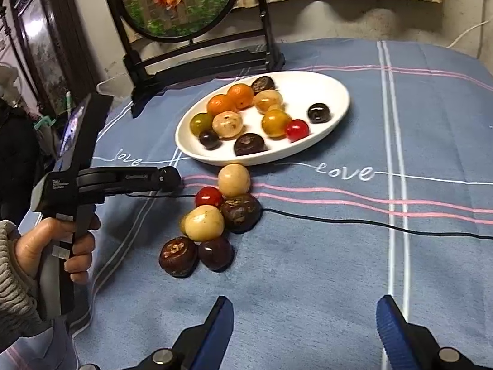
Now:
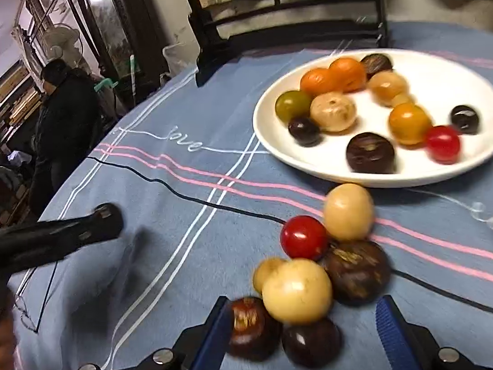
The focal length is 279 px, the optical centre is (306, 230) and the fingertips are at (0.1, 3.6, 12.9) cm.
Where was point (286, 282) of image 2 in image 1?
[196, 216]
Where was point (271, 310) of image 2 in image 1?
[190, 235]
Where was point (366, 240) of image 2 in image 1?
[245, 194]
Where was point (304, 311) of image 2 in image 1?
[207, 230]
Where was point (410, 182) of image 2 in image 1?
[271, 156]
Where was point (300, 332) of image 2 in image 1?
[207, 245]
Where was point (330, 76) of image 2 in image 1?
[226, 99]
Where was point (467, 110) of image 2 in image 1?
[319, 106]
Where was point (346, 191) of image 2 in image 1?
[230, 167]
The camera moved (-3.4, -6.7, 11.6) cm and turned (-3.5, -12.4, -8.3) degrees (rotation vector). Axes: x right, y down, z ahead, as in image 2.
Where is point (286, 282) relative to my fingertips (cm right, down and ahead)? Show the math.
Match in image 1: (196, 216)
Lens distortion: small
Without the rotation = (196, 216) rotated by (3.5, 12.4, 8.3) degrees = (265, 189)
Parallax in y = 189 - 282 = -93 px
Pixels from centre = 189 - 230 = -41 px
Depth = (focal length · move down - pixels from centre · move ahead) / parallax = (279 · (-6.7) - (-41) · 11.6) / (-93) = (-1869.3 - (-475.6)) / (-93) = -1393.7 / (-93) = 15.0 cm
Right of the camera = (x - centre x) · depth / focal length = (286 - 306) · 15.0 / 279 = -1.1 cm
Down from the camera = (y - centre y) · depth / focal length = (282 - 230) · 15.0 / 279 = 2.8 cm
From the fingertips = (right, down, depth) - fingertips = (-1.1, 2.8, 15.0) - (0.1, 3.6, 12.9) = (-1.2, -0.8, 2.1) cm
Between the fingers? no
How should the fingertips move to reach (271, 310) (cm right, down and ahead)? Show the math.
Match in image 1: (190, 235)
Lens distortion: small
Without the rotation = (190, 235) rotated by (3.5, 12.4, 8.3) degrees = (257, 207)
Parallax in y = 207 - 310 = -103 px
Pixels from centre = 207 - 230 = -23 px
Depth = (focal length · move down - pixels from centre · move ahead) / parallax = (279 · (-6.7) - (-23) · 11.6) / (-103) = (-1869.3 - (-266.8)) / (-103) = -1602.5 / (-103) = 15.6 cm
Right of the camera ≈ -2.0 cm
Down from the camera ≈ 4.6 cm
From the fingertips = (right, down, depth) - fingertips = (-2.0, 4.6, 15.6) - (0.1, 3.6, 12.9) = (-2.1, 1.0, 2.7) cm
Between the fingers? no
